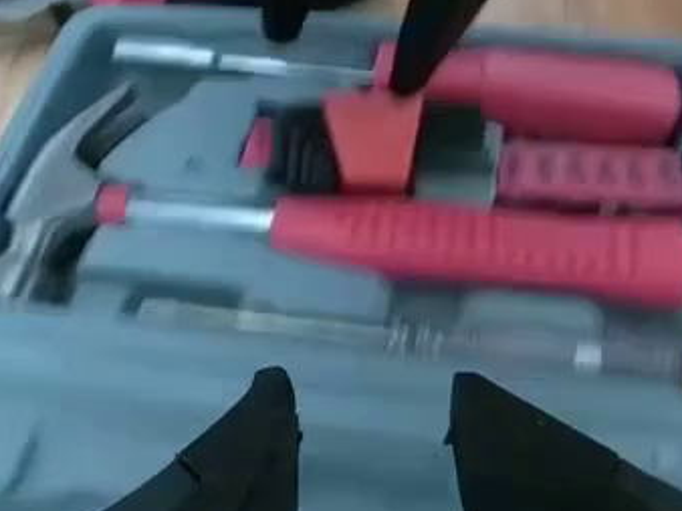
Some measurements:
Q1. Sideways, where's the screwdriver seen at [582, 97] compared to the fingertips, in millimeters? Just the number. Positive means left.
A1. -63

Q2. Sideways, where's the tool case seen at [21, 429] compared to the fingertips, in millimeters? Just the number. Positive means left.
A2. 87

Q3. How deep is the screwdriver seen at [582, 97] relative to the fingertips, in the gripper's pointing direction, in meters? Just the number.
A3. 0.098

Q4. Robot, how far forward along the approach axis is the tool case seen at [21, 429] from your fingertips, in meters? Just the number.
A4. 0.048

